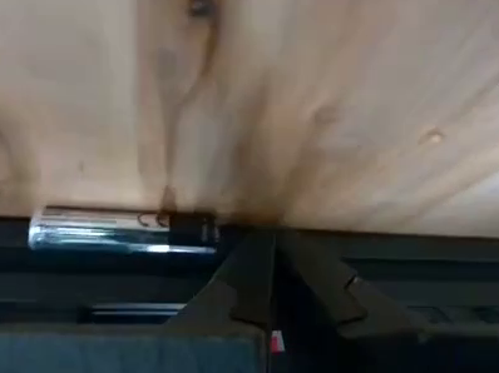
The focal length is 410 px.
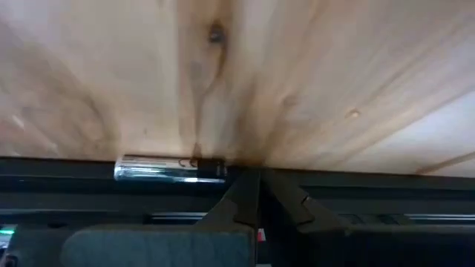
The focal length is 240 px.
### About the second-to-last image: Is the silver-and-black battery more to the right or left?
left

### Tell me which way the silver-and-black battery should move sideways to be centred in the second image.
right

